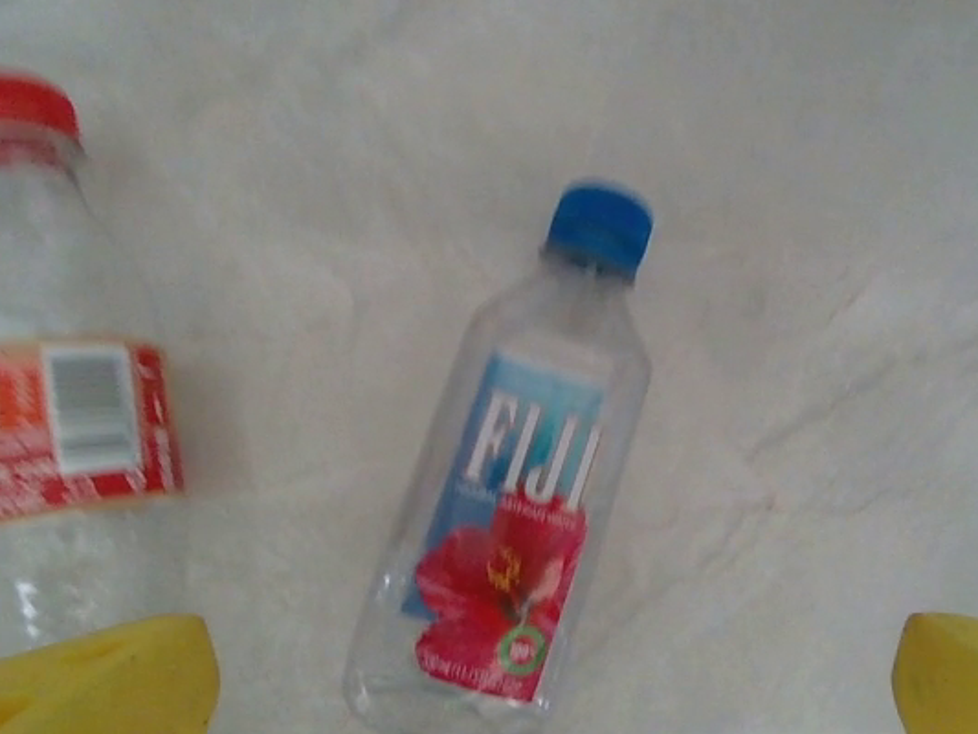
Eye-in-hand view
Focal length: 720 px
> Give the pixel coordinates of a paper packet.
This image doesn't seem to have a paper packet in it.
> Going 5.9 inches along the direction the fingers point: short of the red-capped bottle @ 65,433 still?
no
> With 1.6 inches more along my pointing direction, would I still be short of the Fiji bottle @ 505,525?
yes
